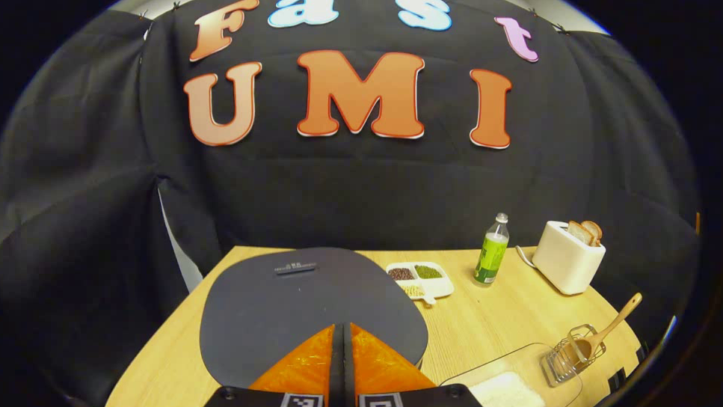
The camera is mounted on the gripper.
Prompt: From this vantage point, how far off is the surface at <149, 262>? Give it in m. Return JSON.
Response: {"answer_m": 0.638}

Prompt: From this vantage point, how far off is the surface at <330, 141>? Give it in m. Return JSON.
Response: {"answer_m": 0.666}

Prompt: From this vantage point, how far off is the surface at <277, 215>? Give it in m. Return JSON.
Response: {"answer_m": 0.755}

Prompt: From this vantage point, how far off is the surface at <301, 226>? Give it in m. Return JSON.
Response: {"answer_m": 0.757}

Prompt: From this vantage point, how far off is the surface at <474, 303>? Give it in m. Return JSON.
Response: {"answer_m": 0.473}

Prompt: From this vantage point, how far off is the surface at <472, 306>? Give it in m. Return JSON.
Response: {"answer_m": 0.462}

